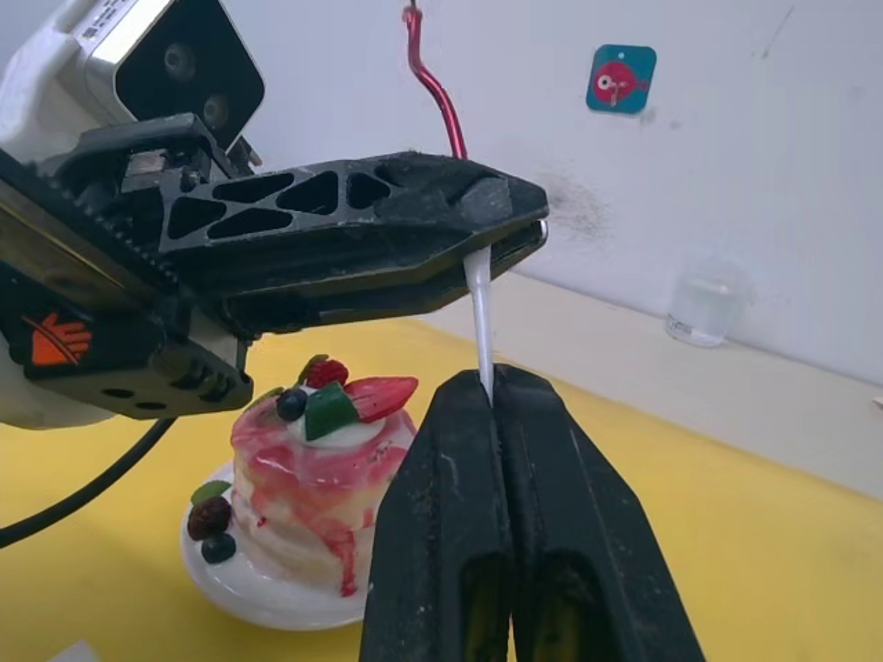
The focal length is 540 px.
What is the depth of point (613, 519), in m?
0.062
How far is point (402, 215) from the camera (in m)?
0.093
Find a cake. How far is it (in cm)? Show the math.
Position in the image: (320, 447)
Edges: (280, 576), (343, 367)
Size in pixels = sqrt((343 - 280)^2 + (576 - 367)^2) = 218 px
True size ≈ 9.2 cm
Distance = focal length * true size / size in pixels = 540 * 9.2 / 218 = 22.8 cm
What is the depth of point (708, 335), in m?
0.621
